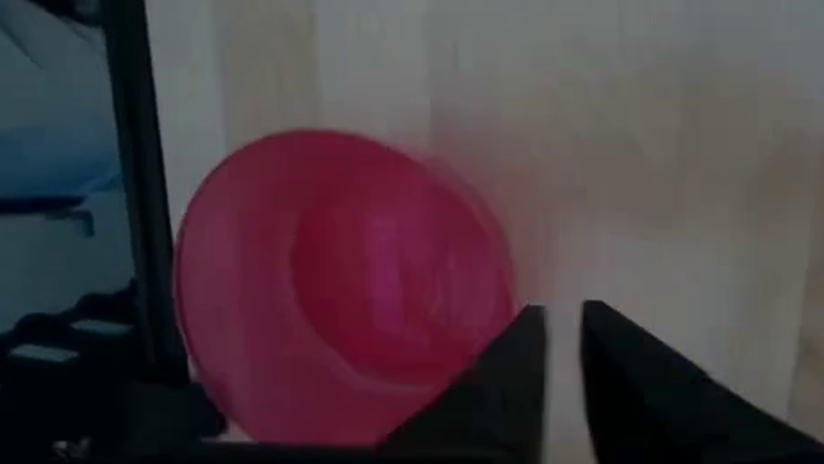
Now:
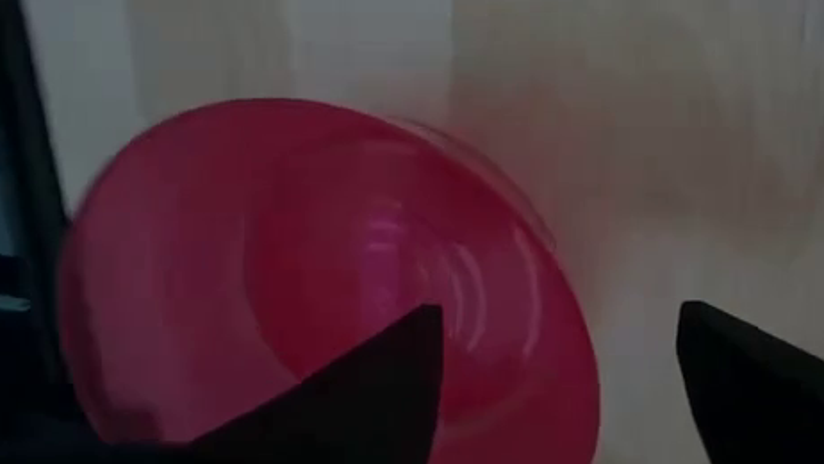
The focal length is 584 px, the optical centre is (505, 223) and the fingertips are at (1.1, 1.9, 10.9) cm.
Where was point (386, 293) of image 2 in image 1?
[390, 285]
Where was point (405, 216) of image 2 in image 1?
[405, 224]
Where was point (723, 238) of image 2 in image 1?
[622, 224]
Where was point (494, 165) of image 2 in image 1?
[463, 177]
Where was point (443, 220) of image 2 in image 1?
[432, 228]
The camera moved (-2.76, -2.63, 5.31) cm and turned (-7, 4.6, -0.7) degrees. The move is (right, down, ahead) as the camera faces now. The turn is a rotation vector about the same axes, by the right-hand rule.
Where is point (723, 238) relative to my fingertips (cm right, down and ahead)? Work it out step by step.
Match in image 1: (622, 224)
Lens distortion: small
Without the rotation = (622, 224) rotated by (7, -4.6, 0.7) degrees = (575, 154)
Shift in x = 575 - 723 = -148 px
Pixels from centre = 575 - 505 = 70 px
Depth = (focal length · move right - pixels from centre · move ahead) / shift = (584 · (-2.76) - 70 · 5.31) / (-148) = (-1611.84 - 371.7) / (-148) = -1983.54 / (-148) = 13.4 cm
Right of the camera = (x - centre x) · depth / focal length = (723 - 505) · 13.4 / 584 = 5.0 cm
Down from the camera = (y - centre y) · depth / focal length = (238 - 223) · 13.4 / 584 = 0.3 cm
From the fingertips = (right, down, depth) - fingertips = (5.0, 0.3, 13.4) - (1.1, 1.9, 10.9) = (3.9, -1.6, 2.5) cm
Between the fingers? no
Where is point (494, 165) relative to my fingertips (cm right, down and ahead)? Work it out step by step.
Match in image 1: (463, 177)
Lens distortion: small
Without the rotation = (463, 177) rotated by (7, -4.6, 0.7) degrees = (415, 103)
Shift in x = 415 - 494 = -79 px
Pixels from centre = 415 - 505 = -90 px
Depth = (focal length · move right - pixels from centre · move ahead) / shift = (584 · (-2.76) - (-90) · 5.31) / (-79) = (-1611.84 - (-477.9)) / (-79) = -1133.94 / (-79) = 14.4 cm
Right of the camera = (x - centre x) · depth / focal length = (494 - 505) · 14.4 / 584 = -0.3 cm
Down from the camera = (y - centre y) · depth / focal length = (165 - 223) · 14.4 / 584 = -1.4 cm
From the fingertips = (right, down, depth) - fingertips = (-0.3, -1.4, 14.4) - (1.1, 1.9, 10.9) = (-1.4, -3.3, 3.5) cm
Between the fingers? no
